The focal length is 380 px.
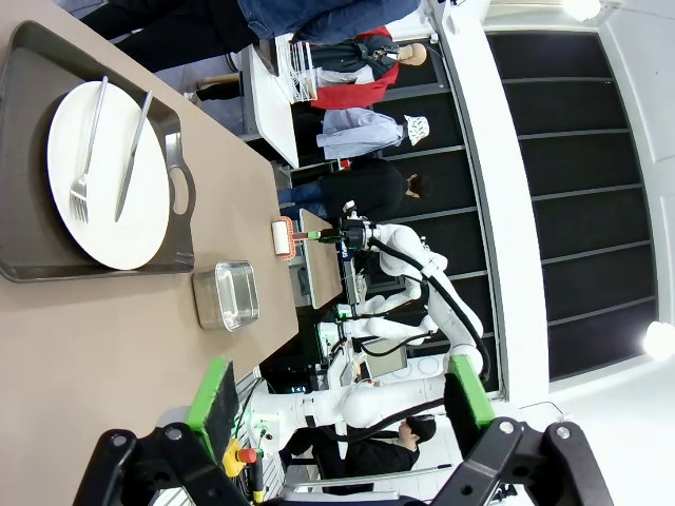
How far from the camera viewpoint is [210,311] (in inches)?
24.85

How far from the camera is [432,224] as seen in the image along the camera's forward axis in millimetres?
4753

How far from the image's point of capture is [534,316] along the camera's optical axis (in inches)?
168.54

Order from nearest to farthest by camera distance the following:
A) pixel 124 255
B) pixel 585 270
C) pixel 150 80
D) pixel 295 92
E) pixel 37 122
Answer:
pixel 37 122 < pixel 124 255 < pixel 150 80 < pixel 295 92 < pixel 585 270

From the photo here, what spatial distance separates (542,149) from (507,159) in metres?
0.59

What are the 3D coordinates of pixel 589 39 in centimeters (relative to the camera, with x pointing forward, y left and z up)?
(430.4, -391.2, 340.1)

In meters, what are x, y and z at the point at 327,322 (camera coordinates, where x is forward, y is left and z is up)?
(2.346, 0.055, -0.389)

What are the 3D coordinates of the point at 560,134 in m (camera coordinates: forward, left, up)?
(4.371, -3.020, 1.680)

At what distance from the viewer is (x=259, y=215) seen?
108.4 centimetres

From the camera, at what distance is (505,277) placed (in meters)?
4.36

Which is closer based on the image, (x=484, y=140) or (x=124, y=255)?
(x=124, y=255)

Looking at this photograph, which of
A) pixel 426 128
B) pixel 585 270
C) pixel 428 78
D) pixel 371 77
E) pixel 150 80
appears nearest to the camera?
pixel 150 80

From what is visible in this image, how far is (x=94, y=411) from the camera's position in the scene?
350mm

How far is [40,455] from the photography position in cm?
25.4

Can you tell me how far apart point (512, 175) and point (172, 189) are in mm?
4614

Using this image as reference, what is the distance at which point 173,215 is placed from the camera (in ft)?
1.95

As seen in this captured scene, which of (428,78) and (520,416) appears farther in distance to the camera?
(428,78)

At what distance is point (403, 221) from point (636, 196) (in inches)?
135.49

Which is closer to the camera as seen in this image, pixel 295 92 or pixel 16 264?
pixel 16 264

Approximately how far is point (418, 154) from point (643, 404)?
414.7 cm

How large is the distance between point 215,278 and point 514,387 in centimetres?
466.5

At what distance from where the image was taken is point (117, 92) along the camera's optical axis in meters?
0.44

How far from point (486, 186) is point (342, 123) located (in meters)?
2.46
